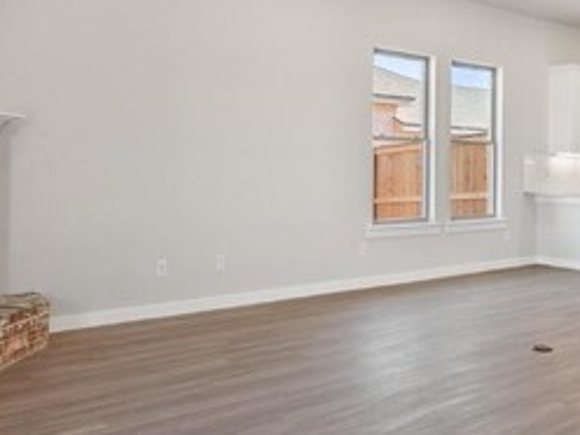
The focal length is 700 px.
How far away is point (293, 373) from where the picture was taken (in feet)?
13.6

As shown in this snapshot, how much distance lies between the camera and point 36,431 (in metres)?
3.34

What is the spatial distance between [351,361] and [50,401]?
169cm

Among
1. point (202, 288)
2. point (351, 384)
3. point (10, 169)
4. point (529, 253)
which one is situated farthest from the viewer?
point (529, 253)

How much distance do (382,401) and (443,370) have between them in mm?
664

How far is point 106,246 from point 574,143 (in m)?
5.74

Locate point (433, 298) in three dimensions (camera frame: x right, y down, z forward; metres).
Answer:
(1.32, 0.73, 6.33)

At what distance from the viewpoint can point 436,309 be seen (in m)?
5.82

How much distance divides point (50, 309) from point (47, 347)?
0.29m

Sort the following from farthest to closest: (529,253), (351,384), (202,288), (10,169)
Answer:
(529,253) → (202,288) → (10,169) → (351,384)

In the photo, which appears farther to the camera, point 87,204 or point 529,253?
point 529,253

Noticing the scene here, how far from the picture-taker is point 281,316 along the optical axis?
5.60 metres

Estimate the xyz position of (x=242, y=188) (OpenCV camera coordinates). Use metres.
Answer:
(-0.38, -0.26, 5.99)

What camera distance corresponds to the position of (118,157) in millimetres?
5355

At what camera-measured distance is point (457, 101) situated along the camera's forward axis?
25.0 feet

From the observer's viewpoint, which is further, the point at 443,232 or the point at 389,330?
the point at 443,232

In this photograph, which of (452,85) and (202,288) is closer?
(202,288)

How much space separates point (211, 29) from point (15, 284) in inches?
95.8

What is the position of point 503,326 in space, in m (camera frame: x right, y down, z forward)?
(1.62, 0.81, 5.21)

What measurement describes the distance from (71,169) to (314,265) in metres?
2.34

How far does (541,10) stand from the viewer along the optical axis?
312 inches

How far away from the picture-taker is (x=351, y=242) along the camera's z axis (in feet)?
22.1

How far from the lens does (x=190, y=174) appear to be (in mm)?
5700
